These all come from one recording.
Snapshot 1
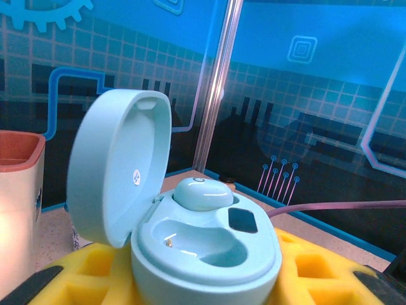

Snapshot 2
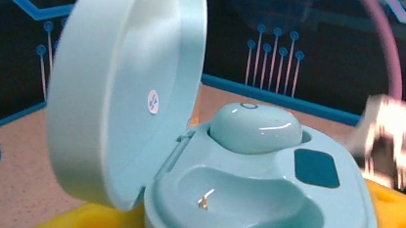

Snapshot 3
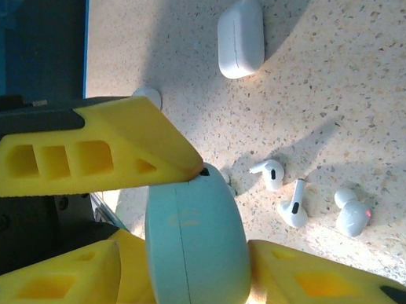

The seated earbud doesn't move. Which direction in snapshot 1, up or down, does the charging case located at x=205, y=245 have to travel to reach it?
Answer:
Up.
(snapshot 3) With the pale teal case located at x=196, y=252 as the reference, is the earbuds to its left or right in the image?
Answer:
Right.
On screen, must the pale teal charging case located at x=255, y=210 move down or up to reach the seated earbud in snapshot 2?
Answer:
Up.
